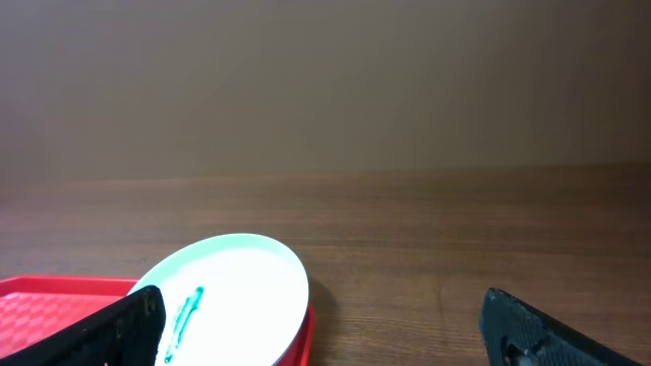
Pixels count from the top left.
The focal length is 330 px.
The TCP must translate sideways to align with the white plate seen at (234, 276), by 9.6 cm to the left.
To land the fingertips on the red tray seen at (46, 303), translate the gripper 31.4 cm to the left, 20.8 cm down and 20.5 cm forward.
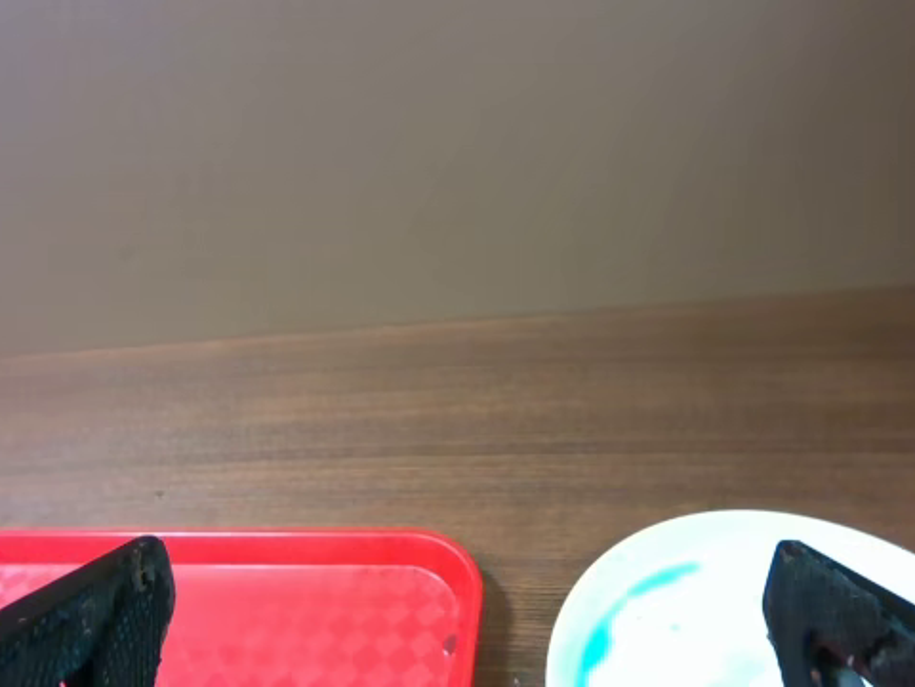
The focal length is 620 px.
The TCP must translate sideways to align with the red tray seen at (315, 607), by 8.2 cm to the left.
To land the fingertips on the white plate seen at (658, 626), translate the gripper 8.5 cm to the right, 16.2 cm down and 12.9 cm forward.
